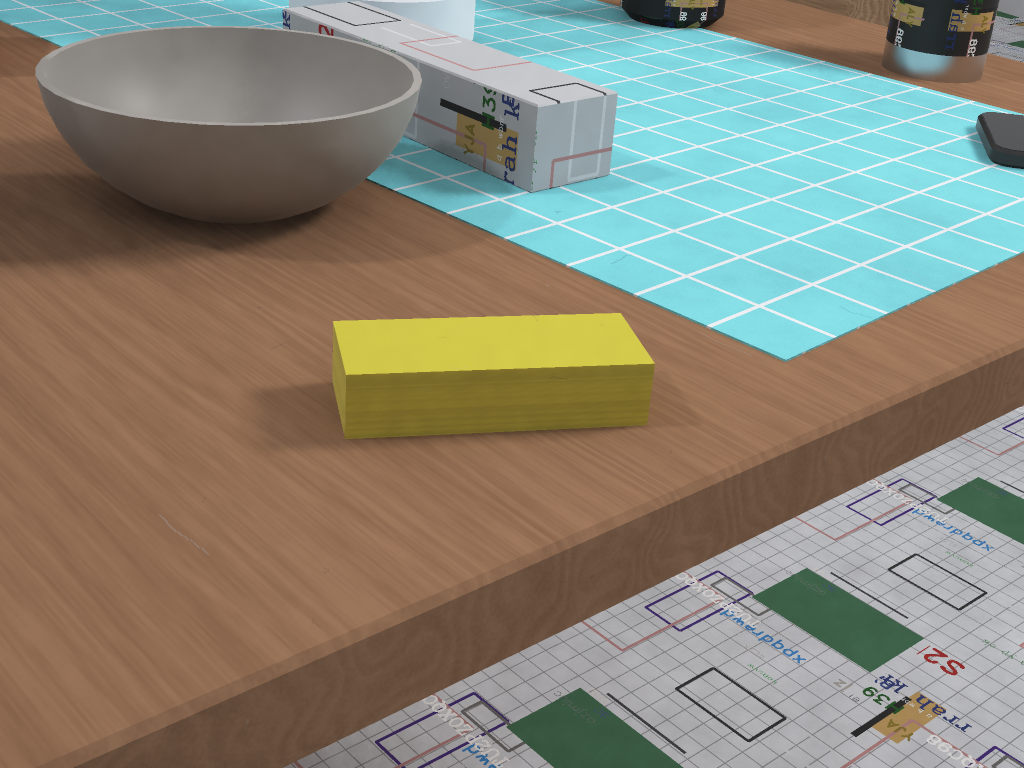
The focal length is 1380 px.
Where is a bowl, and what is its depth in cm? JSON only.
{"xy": [229, 91], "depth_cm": 57.1}
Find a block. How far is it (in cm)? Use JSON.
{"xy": [489, 374], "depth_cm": 37.1}
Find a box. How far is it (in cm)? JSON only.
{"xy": [485, 99], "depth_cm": 56.2}
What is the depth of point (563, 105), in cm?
54.8
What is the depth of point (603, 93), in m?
0.561
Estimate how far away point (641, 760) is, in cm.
118.7
